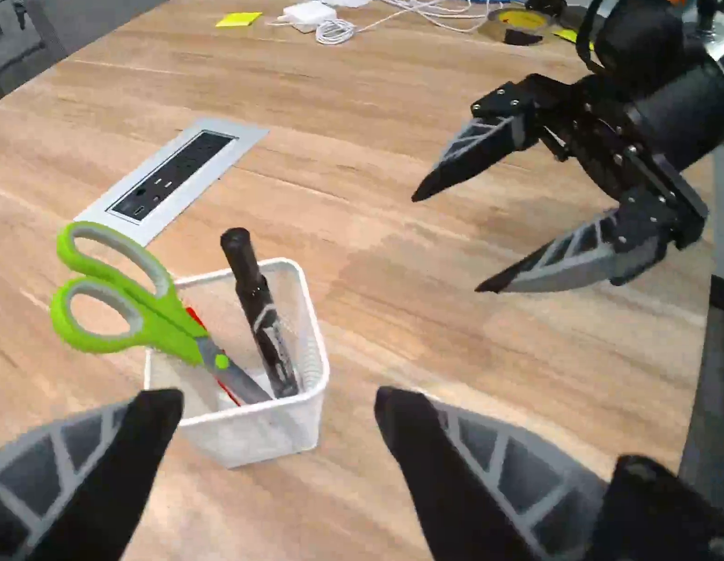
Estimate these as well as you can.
Between the surface at column 539, row 41 and the surface at column 352, row 380, what's closest to the camera? Answer: The surface at column 352, row 380
Between the surface at column 259, row 286 and the surface at column 438, row 5, what's closest to the camera? Answer: The surface at column 259, row 286
Between the surface at column 417, row 345 and the surface at column 15, row 501, what's closest to the camera? Answer: The surface at column 15, row 501
Estimate the camera's range to the surface at column 563, row 216. Answer: 45.9 cm
